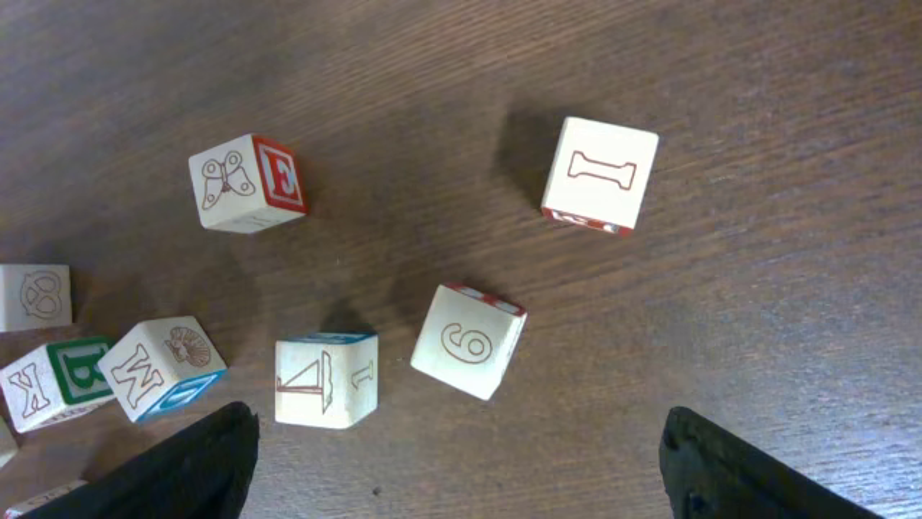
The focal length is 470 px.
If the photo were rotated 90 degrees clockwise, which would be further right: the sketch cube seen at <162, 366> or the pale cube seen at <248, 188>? The pale cube
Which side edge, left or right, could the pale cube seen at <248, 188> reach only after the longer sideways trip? Right
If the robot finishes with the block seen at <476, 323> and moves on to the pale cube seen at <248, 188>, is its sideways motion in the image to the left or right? Left
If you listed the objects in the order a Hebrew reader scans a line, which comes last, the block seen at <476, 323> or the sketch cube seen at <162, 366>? The sketch cube
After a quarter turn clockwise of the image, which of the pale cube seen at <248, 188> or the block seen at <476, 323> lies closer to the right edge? The pale cube
